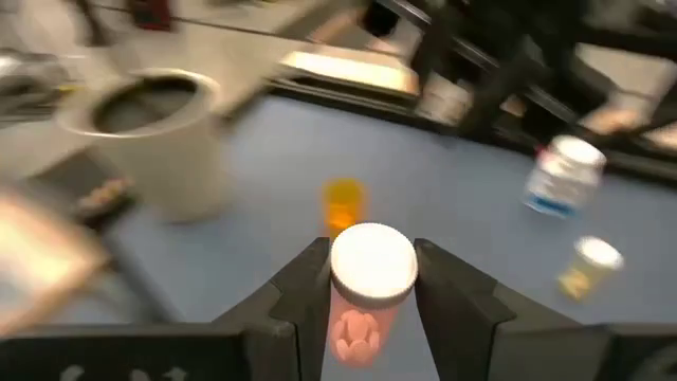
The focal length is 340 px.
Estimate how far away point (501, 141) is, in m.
0.50
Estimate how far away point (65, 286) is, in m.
0.18
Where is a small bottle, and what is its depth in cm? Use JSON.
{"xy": [563, 183], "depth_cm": 37.5}
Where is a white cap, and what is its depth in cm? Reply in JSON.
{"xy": [374, 265], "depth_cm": 9.7}
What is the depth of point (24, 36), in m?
2.75
